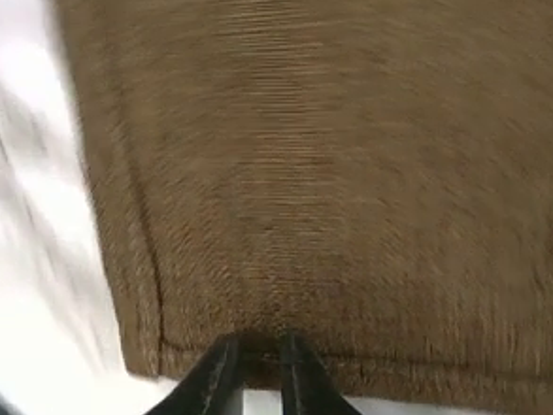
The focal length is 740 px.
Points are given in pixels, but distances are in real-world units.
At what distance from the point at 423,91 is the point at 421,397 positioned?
0.06 m

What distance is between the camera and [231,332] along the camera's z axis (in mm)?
154

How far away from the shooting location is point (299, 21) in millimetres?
128

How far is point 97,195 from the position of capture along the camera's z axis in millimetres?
153

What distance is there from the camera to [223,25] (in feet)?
0.43

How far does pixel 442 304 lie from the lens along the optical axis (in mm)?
138

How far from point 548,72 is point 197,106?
61mm

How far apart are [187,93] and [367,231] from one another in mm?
42

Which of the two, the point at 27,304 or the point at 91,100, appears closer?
the point at 91,100

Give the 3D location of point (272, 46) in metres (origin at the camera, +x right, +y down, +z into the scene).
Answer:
(-0.001, -0.028, 0.131)

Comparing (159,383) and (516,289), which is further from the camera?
(159,383)

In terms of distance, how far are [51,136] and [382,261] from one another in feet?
0.23

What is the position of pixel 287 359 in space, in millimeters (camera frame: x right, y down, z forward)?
(2, 27, 130)

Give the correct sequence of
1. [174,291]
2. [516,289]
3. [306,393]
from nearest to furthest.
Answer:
1. [306,393]
2. [516,289]
3. [174,291]

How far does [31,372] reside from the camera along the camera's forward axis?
0.17 meters

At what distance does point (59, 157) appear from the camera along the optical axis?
0.15 m

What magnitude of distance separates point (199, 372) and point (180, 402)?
0.01 metres

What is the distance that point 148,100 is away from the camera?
14.1cm

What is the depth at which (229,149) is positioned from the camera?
0.14 metres

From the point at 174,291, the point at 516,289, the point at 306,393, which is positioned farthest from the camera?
the point at 174,291

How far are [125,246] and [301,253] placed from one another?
0.124 feet

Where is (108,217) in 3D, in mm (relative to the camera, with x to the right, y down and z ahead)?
(-35, 2, 153)
